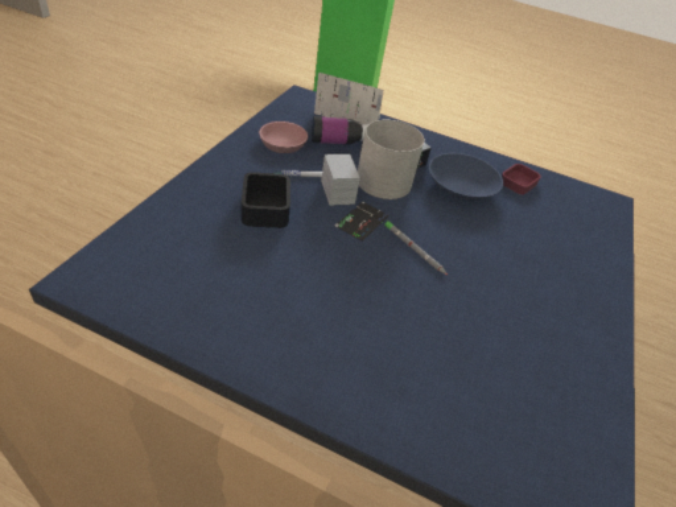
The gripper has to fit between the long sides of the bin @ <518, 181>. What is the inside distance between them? 4.9cm
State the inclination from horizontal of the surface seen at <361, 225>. 0 degrees
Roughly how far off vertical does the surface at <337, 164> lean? 89 degrees
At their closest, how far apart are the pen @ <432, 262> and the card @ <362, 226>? 0.8cm
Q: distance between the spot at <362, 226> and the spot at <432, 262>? 12.8cm
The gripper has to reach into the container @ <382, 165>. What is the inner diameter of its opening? 9.8cm
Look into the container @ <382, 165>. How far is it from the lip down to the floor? 9.4cm
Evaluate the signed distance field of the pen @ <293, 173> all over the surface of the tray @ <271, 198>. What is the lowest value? 4.3cm
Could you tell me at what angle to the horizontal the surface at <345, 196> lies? 90 degrees
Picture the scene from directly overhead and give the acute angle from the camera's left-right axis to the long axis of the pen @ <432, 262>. 51 degrees
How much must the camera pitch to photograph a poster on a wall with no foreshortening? 43 degrees
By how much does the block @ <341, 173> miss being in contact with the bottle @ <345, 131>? 10.2cm
